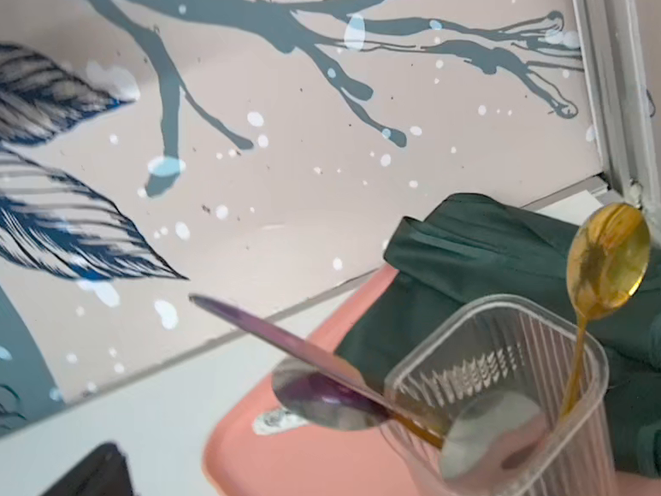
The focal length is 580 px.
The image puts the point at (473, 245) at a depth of 47.4 cm.
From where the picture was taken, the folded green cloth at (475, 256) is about 46.4 cm away.
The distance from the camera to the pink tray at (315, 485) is 39.4 cm.
